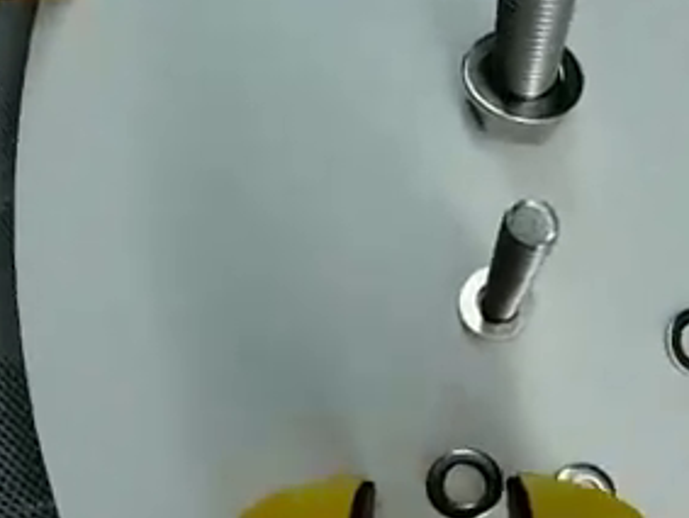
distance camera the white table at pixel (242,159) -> 6.6 inches
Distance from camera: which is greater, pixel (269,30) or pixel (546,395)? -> pixel (269,30)
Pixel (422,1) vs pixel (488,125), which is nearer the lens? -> pixel (488,125)
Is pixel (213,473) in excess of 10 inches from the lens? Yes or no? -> no
